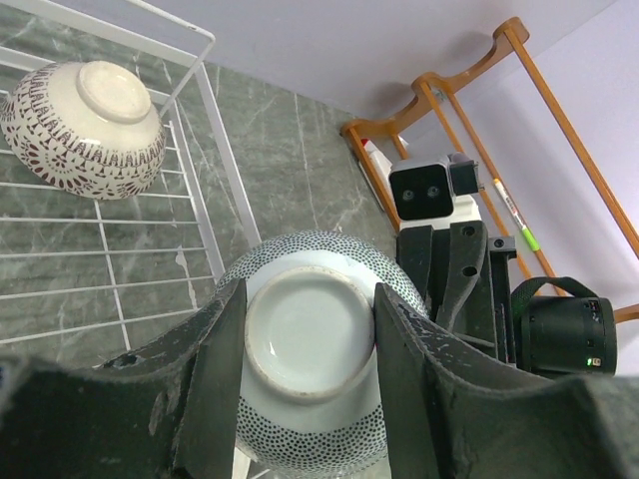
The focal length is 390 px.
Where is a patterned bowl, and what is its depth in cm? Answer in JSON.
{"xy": [81, 122], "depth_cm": 26.0}
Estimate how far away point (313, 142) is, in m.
0.630
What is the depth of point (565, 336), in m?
0.262
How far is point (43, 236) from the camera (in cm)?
29.9
